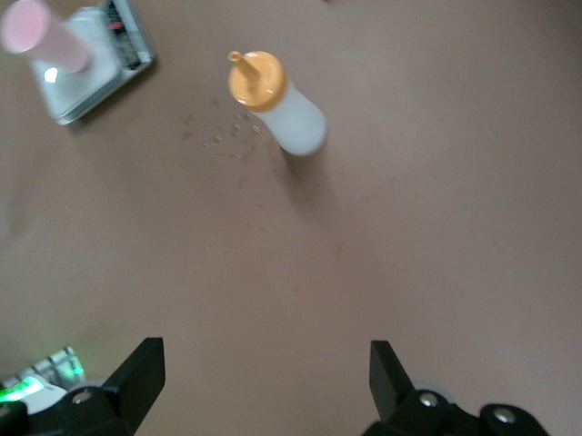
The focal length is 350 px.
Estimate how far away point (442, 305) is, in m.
0.41
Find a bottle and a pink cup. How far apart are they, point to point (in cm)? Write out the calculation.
Bottle: at (259, 84), depth ~ 32.4 cm
Pink cup: at (35, 34), depth ~ 47.8 cm
Difference in the image plane ~ 34.7 cm
Depth difference = 47.8 - 32.4 = 15.4 cm
Distance = sqrt(difference in the image plane**2 + depth difference**2) = sqrt(34.7**2 + 15.4**2) = 38.0 cm
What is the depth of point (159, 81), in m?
0.56
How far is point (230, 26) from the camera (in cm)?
52.7
